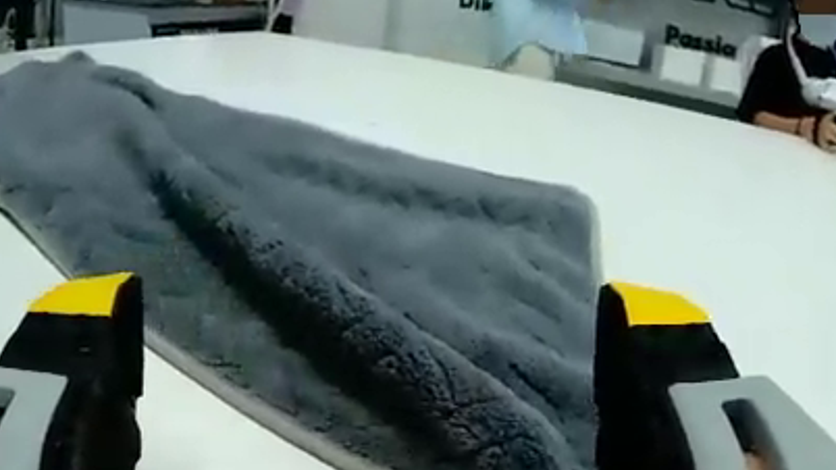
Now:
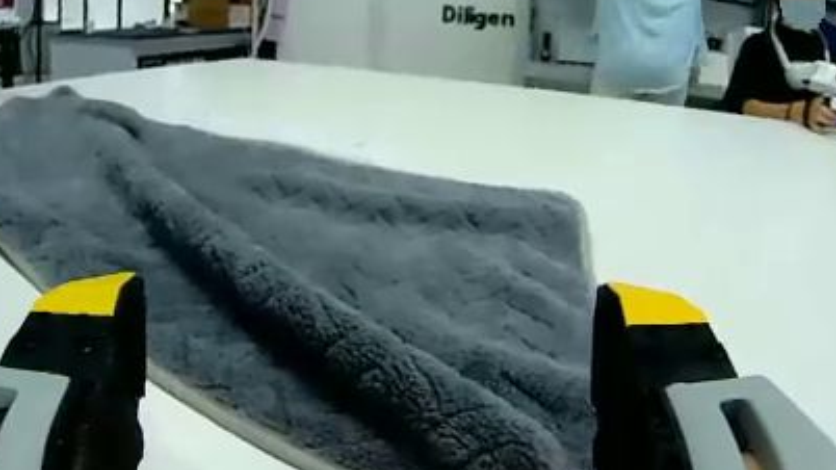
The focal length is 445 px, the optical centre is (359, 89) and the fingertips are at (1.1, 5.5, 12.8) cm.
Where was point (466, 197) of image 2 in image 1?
[481, 186]
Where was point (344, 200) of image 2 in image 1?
[359, 182]
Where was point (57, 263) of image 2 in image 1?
[66, 231]
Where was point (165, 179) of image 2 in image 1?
[180, 151]
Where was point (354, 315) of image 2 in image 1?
[370, 299]
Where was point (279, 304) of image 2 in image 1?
[295, 285]
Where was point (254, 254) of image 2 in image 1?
[271, 232]
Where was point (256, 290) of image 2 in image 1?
[273, 268]
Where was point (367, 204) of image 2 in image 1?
[381, 187]
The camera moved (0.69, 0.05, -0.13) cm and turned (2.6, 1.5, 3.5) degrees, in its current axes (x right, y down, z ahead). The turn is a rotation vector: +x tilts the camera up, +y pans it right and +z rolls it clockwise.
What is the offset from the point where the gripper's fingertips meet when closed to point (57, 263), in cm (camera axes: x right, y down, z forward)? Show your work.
Match in image 1: (66, 231)
Lens distortion: too large to triangulate
Depth by eye ≈ 17.9 cm
Right of the camera ≈ -15.7 cm
Down from the camera ≈ 9.0 cm
From the fingertips = (right, down, depth) − fingertips = (-15.7, 9.0, 17.9) − (1.1, 5.5, 12.8) = (-16.8, 3.5, 5.1) cm
Is that point where the fingertips would close? no
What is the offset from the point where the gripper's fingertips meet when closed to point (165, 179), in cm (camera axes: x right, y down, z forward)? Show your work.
Match in image 1: (180, 151)
Lens distortion: too large to triangulate
Depth by eye ≈ 25.1 cm
Right of the camera ≈ -11.9 cm
Down from the camera ≈ 5.6 cm
From the fingertips = (right, down, depth) − fingertips = (-11.9, 5.6, 25.1) − (1.1, 5.5, 12.8) = (-13.0, 0.1, 12.3) cm
Is that point where the fingertips would close? no
